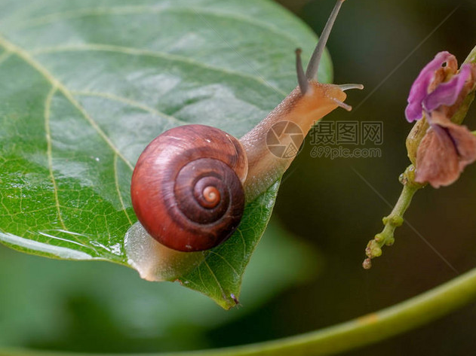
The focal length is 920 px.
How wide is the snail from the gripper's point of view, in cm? ~1.4 cm
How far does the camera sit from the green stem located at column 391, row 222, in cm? ~10.6 cm
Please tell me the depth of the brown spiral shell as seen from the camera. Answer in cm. ~12.3 cm
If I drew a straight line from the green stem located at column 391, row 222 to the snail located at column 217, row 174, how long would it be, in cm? ~2.9 cm
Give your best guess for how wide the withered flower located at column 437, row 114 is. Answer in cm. ~0.8 cm
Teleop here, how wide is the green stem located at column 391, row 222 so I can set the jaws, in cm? ~0.2 cm
